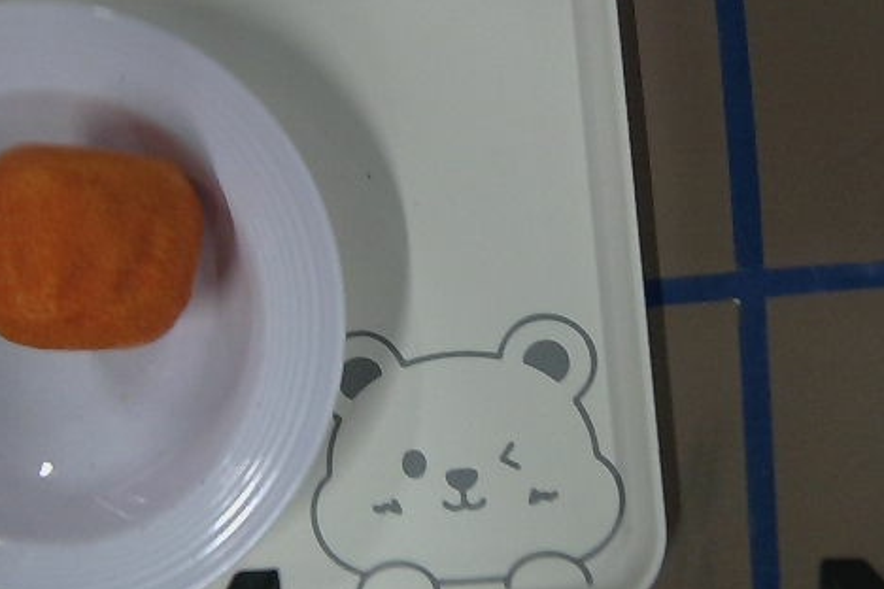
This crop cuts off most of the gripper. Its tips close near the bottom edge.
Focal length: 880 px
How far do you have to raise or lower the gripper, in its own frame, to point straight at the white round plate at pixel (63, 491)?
down by 1.9 in
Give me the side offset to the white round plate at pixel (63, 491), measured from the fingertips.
left by 6.8 in
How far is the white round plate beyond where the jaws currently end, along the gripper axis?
around 6.8 in
